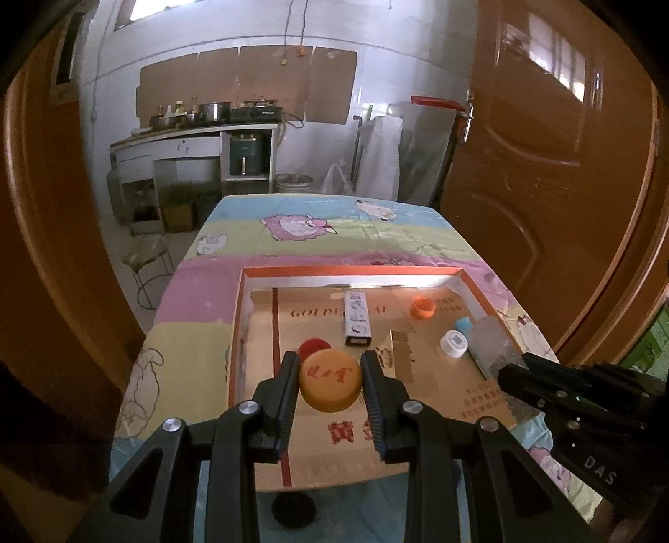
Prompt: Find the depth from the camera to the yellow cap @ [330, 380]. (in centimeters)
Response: Looks like 10.6 cm.

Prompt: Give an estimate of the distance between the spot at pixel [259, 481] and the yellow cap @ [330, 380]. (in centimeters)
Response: About 12.0 cm.

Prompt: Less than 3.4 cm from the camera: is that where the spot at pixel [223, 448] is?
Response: no

